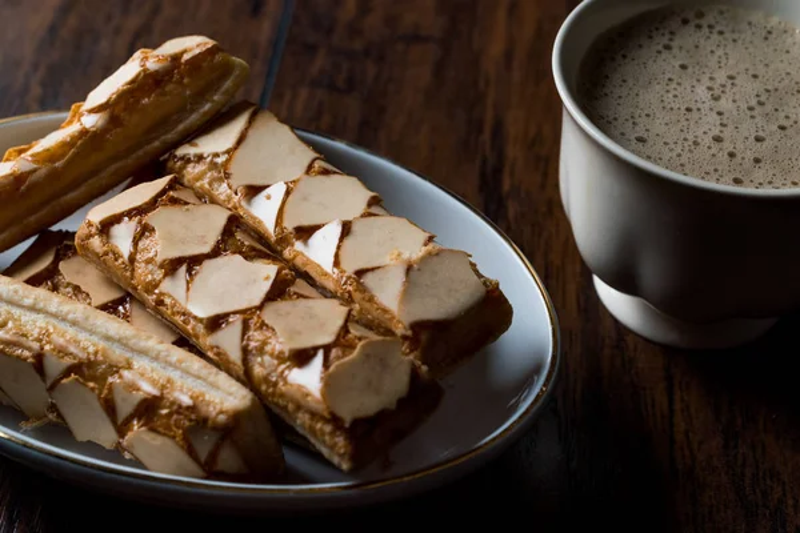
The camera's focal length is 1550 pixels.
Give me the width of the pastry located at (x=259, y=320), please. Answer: 2.8cm.
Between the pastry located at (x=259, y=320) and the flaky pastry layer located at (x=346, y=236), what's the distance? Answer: 3.4cm.
